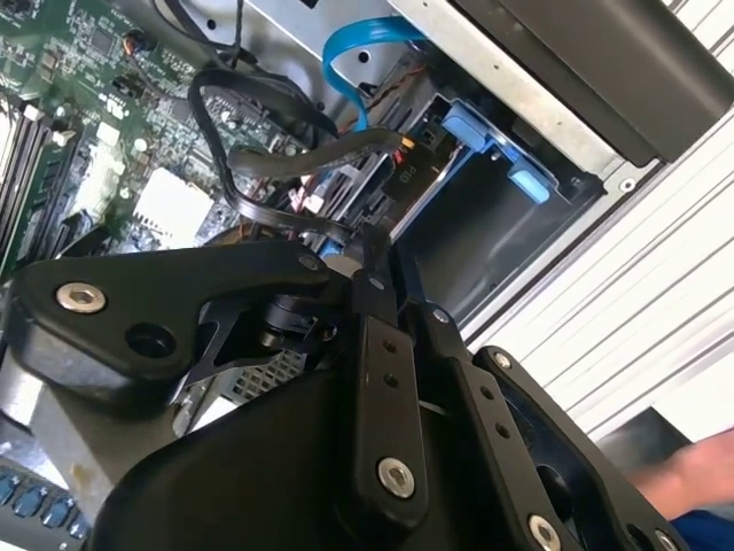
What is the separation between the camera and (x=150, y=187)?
1.064ft

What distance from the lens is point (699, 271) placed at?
0.345 m

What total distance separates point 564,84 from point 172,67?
24.7 centimetres

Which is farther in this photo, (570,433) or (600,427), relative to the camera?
(600,427)

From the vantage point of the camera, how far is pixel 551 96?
142mm

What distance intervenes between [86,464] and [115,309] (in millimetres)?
23

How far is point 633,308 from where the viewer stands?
1.203 ft

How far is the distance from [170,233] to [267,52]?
0.149m

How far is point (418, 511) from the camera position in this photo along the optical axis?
2.50 inches

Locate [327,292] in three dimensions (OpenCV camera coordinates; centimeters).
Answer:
(-1.0, 0.5, 11.4)

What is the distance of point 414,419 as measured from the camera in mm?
79

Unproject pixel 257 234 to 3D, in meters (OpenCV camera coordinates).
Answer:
(-0.062, -0.022, 0.263)

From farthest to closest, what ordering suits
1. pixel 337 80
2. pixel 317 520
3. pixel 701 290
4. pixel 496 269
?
pixel 701 290, pixel 496 269, pixel 337 80, pixel 317 520

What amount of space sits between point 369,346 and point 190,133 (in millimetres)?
269

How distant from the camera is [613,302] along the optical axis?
36.6cm

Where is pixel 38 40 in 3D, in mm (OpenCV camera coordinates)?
(-208, -148, 287)

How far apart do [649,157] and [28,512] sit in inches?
17.27

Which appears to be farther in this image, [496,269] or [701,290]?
[701,290]

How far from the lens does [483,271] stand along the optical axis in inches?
8.24

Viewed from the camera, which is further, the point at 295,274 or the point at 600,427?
the point at 600,427

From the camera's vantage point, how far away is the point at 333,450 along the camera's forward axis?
7.5cm

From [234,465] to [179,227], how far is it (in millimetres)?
302

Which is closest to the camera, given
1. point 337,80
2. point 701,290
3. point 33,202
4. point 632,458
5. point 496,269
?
point 337,80
